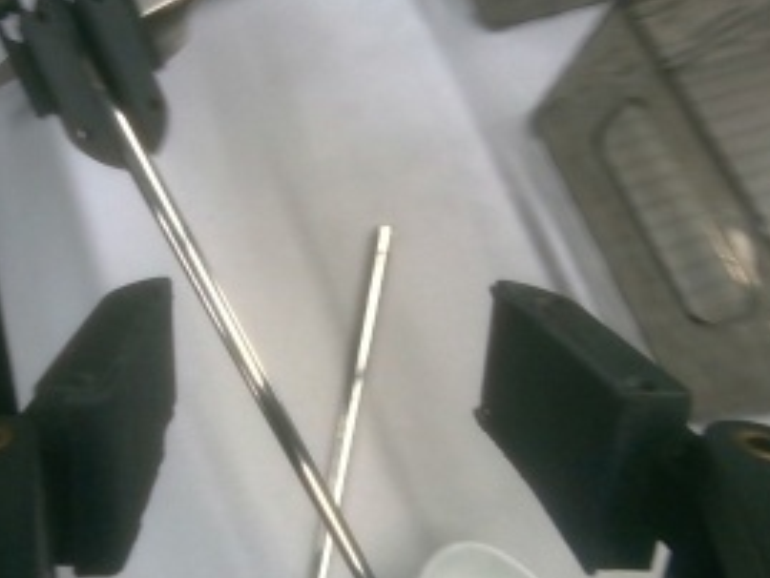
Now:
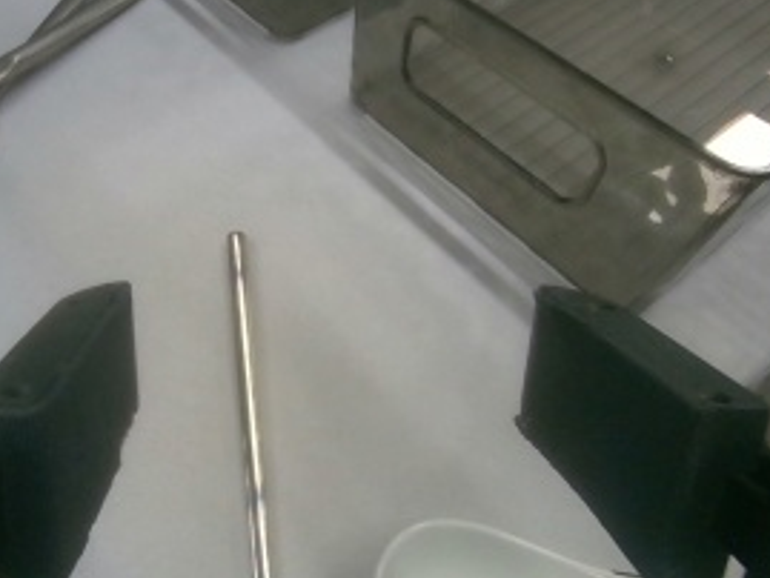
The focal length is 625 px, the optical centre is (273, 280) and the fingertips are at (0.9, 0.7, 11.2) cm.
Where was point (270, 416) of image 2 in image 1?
[369, 402]
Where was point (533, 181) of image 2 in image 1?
[675, 291]
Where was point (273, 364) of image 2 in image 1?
[382, 358]
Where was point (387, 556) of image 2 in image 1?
[429, 569]
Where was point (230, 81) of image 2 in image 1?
[421, 57]
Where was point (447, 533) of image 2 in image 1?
[481, 557]
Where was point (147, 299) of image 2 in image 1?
[287, 261]
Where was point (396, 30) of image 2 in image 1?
[607, 95]
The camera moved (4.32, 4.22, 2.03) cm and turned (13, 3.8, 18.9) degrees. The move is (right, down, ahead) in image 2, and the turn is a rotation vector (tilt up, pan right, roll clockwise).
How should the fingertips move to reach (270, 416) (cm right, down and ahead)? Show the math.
In image 1: (369, 402)
Lens distortion: small
Corrected for the turn = (369, 402) rotated by (-13, -3.8, -18.9) degrees = (393, 520)
Disparity in x = 393 - 270 = 123 px
Pixels from centre = 393 - 273 = 120 px
Depth = (focal length * move right - pixels from centre * move ahead) / disparity = (625 * 4.32 - 120 * 2.03) / 123 = (2700 - 243.6) / 123 = 2456.4 / 123 = 20.0 cm
Right of the camera = (x - centre x) * depth / focal length = (270 - 273) * 20.0 / 625 = -0.1 cm
Down from the camera = (y - centre y) * depth / focal length = (416 - 280) * 20.0 / 625 = 4.4 cm
From the fingertips = (right, down, depth) - fingertips = (-0.1, 4.4, 20.0) - (0.9, 0.7, 11.2) = (-1.0, 3.7, 8.8) cm
Between the fingers? no
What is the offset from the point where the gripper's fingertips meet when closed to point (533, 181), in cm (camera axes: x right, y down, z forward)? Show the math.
In image 1: (675, 291)
Lens distortion: small
Corrected for the turn = (675, 291) rotated by (-13, -3.8, -18.9) degrees = (627, 308)
Disparity in y = 308 - 181 = 127 px
Pixels from centre = 308 - 280 = 28 px
Depth = (focal length * move down - pixels from centre * move ahead) / disparity = (625 * 4.22 - 28 * 2.03) / 127 = (2637.5 - 56.84) / 127 = 2580.66 / 127 = 20.3 cm
Right of the camera = (x - centre x) * depth / focal length = (533 - 273) * 20.3 / 625 = 8.4 cm
Down from the camera = (y - centre y) * depth / focal length = (181 - 280) * 20.3 / 625 = -3.2 cm
From the fingertips = (right, down, depth) - fingertips = (8.4, -3.2, 20.3) - (0.9, 0.7, 11.2) = (7.5, -3.9, 9.1) cm
Between the fingers? no
